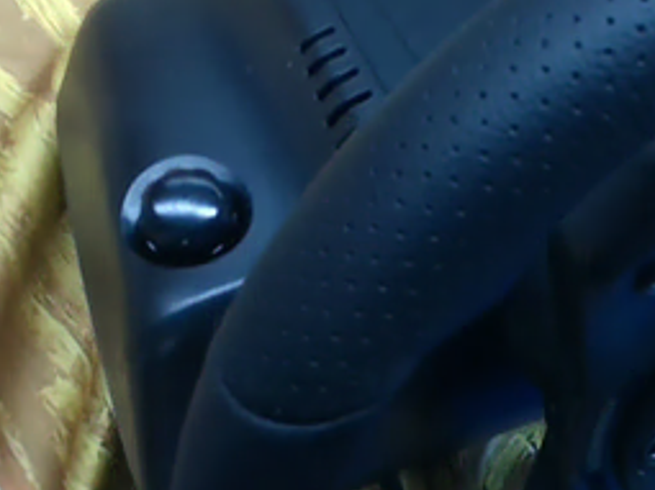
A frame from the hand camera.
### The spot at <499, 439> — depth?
41.8 cm

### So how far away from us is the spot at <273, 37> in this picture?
33.1 cm

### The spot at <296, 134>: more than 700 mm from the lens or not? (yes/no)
no

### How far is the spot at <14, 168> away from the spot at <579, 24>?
27.6 cm

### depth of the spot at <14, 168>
40.9 cm

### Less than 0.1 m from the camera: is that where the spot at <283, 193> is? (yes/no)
no

